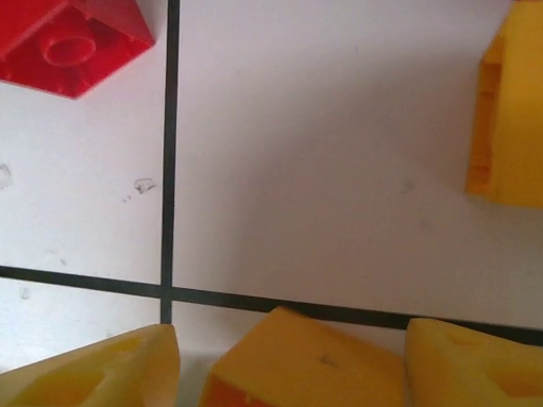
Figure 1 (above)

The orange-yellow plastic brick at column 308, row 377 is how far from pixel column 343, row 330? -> Just about 3 cm.
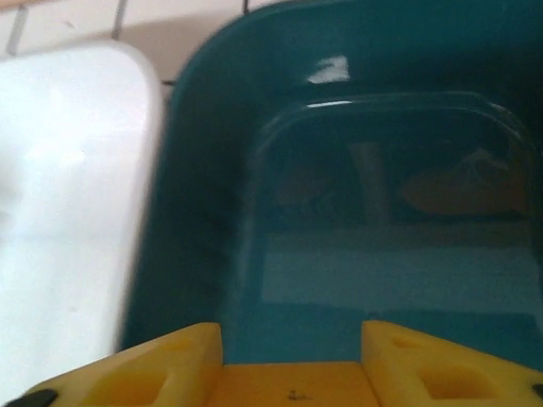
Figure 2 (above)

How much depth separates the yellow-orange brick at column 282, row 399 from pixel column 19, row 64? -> Pixel column 19, row 64 sits 14 cm further back.
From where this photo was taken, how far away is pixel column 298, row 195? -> That's 21 cm.
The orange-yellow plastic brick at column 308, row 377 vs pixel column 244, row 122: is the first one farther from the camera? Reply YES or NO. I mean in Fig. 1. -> NO.
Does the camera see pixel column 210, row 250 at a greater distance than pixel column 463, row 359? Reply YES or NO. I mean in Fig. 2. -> YES.
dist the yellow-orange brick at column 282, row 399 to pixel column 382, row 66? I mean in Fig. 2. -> Somewhere around 16 cm.
